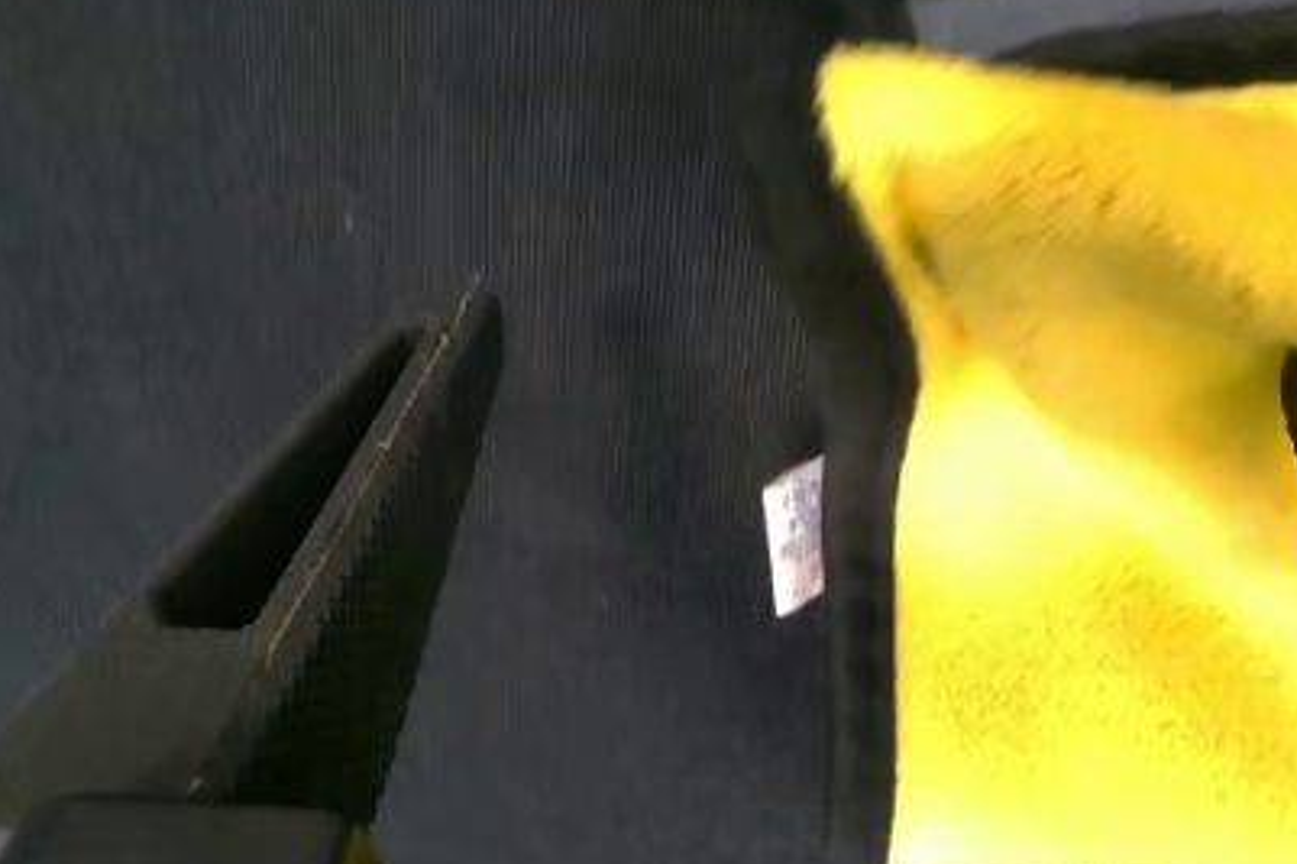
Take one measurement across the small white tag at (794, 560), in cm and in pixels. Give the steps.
Physical span ≈ 2.4 cm
Edge pixels: (791, 468), (796, 610)
Apparent span = √((796 - 791)² + (610 - 468)²) = 142 px
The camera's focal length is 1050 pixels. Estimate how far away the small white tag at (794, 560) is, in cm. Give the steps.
Distance = focal length × physical span / apparent span = 1050 × 2.4 / 142 = 17.7 cm
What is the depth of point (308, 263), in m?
0.16
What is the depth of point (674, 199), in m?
0.15
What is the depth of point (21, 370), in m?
0.17
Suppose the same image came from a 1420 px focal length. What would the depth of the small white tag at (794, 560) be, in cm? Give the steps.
Distance = focal length × physical span / apparent span = 1420 × 2.4 / 142 = 24.0 cm
